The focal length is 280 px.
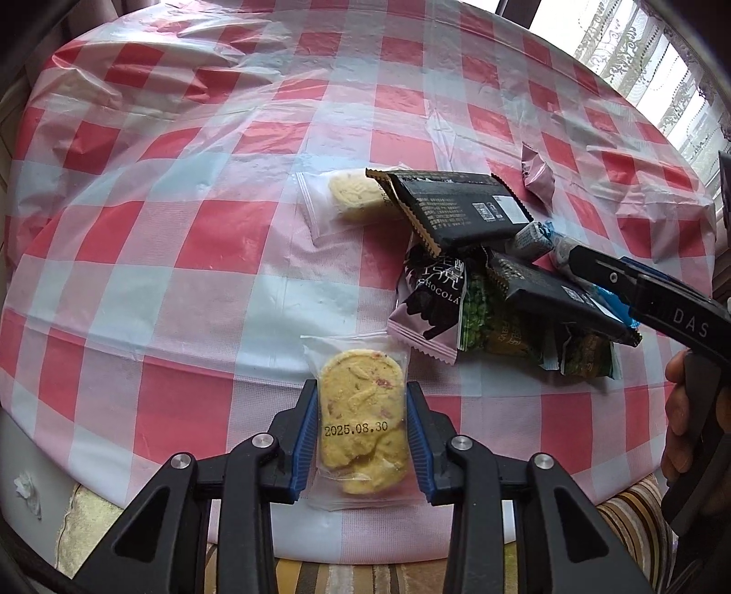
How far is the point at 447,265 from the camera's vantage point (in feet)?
0.433

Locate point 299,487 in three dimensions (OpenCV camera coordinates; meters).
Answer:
(-0.018, 0.049, 0.069)

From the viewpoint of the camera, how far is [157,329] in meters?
0.126

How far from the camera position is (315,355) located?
0.128 m

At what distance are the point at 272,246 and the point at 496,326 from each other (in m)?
0.131

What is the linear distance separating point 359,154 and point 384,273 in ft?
0.368

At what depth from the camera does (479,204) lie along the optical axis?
0.155 metres

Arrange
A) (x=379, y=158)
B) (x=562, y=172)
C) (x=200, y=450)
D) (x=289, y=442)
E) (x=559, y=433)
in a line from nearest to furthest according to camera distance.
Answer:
(x=289, y=442), (x=200, y=450), (x=559, y=433), (x=379, y=158), (x=562, y=172)

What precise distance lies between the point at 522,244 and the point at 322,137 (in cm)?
17.7

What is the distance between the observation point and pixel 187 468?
0.061m

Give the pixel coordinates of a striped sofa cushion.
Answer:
[631, 511]

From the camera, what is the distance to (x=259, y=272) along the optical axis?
0.481 ft

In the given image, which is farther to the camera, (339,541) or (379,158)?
(379,158)

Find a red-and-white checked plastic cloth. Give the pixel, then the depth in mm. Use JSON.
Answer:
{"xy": [182, 228], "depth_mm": 151}

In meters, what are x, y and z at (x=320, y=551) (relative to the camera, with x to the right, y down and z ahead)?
(-0.018, 0.107, 0.094)

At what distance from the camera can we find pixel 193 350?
4.92 inches

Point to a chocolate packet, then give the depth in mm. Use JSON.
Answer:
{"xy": [433, 297], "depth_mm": 128}

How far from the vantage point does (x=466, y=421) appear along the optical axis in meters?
0.130

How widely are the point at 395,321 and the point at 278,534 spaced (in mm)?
113

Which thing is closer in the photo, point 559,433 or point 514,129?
point 559,433
